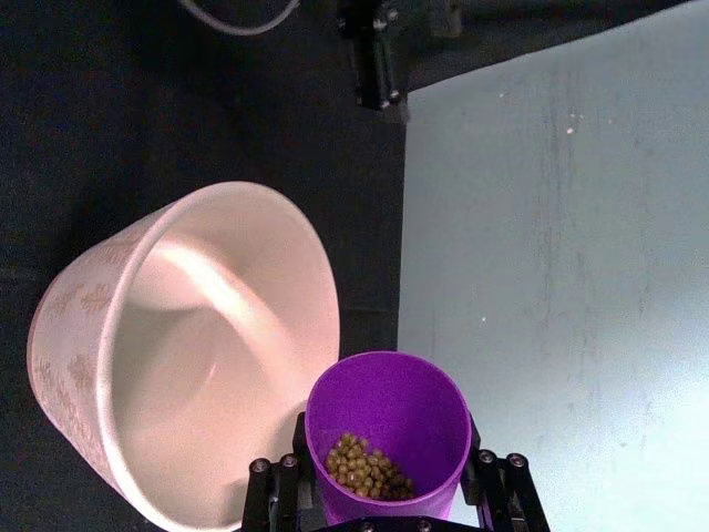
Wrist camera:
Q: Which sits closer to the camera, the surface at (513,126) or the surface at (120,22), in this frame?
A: surface at (120,22)
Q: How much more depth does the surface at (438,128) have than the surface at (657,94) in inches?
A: 6.3
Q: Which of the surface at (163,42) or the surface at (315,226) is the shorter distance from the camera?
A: surface at (163,42)
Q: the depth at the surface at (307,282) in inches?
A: 9.1
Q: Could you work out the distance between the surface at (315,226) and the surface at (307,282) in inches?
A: 5.5
